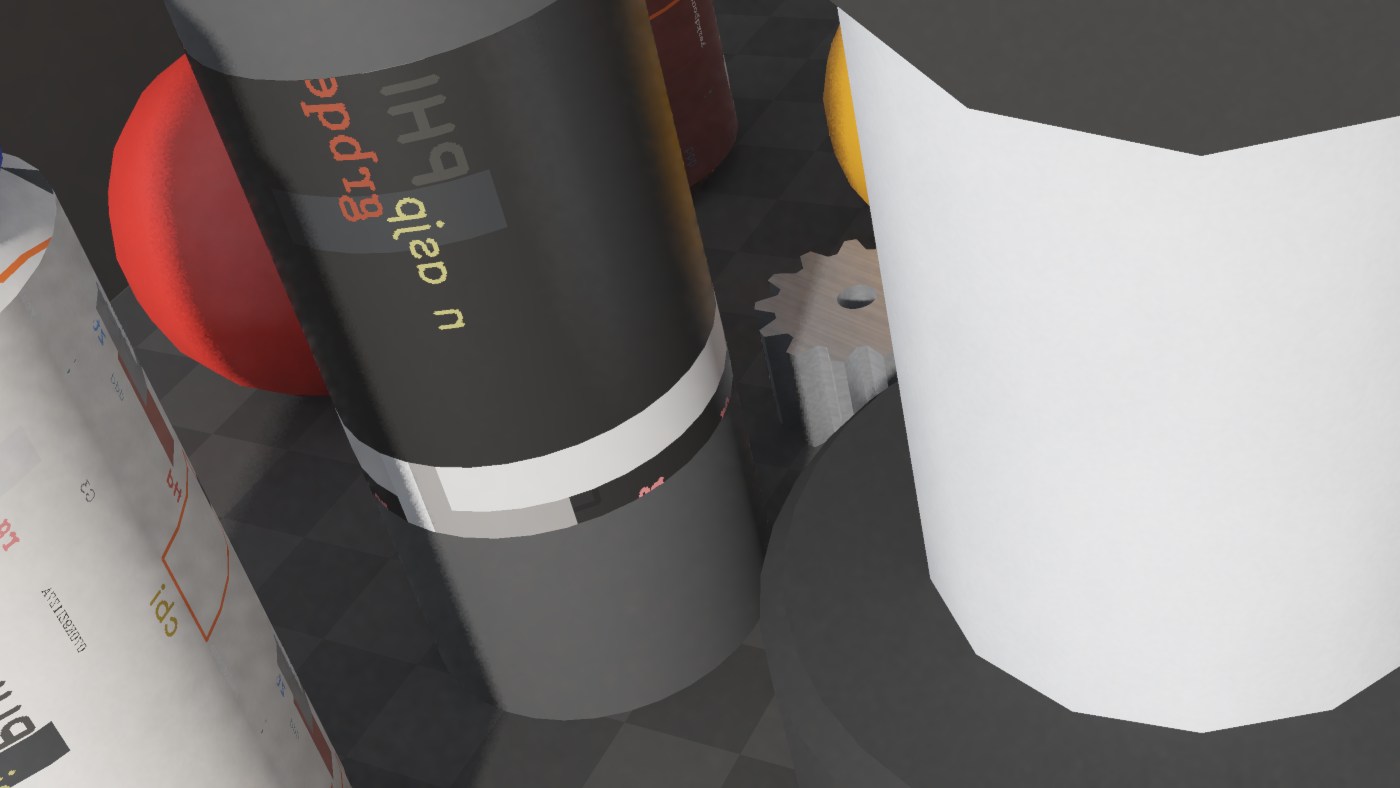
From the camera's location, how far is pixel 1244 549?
0.18 m

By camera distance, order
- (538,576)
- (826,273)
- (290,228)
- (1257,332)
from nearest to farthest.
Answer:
(1257,332) → (290,228) → (538,576) → (826,273)

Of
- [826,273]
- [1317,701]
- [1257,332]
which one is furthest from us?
[826,273]

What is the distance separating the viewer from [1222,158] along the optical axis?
15.4cm

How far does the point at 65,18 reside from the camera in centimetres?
79.1

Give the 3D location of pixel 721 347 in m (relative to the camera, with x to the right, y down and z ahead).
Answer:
(0.003, -0.007, 0.258)

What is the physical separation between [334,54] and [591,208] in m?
0.04

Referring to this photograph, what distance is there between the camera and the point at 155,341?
0.39 metres

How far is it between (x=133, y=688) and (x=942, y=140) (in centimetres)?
10.3

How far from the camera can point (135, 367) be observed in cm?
18.8

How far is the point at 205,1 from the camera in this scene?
20.1 cm

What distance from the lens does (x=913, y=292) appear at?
0.617 ft

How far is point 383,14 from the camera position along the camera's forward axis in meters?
0.20

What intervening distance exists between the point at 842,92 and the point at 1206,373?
0.551 ft

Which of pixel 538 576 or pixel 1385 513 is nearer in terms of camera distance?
pixel 1385 513

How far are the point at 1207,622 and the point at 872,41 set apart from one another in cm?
7.5

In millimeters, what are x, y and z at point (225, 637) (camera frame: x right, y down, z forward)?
(-55, 28, 198)

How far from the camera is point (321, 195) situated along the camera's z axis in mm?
214

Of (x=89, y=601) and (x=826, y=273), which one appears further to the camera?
(x=826, y=273)

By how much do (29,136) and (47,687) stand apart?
671mm

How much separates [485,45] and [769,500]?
0.12 metres

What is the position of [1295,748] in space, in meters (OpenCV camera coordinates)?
(0.069, 0.041, 0.197)

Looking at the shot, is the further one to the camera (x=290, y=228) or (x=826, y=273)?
(x=826, y=273)
